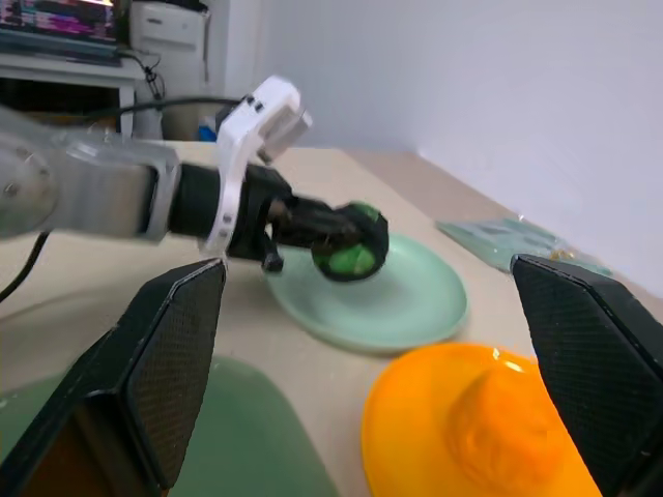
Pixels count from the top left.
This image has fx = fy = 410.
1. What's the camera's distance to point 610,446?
0.07m
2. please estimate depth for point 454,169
0.75m
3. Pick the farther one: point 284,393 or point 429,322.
Point 429,322
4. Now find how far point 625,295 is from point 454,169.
0.72m
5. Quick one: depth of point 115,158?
0.22m
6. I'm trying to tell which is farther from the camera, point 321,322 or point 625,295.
Point 321,322
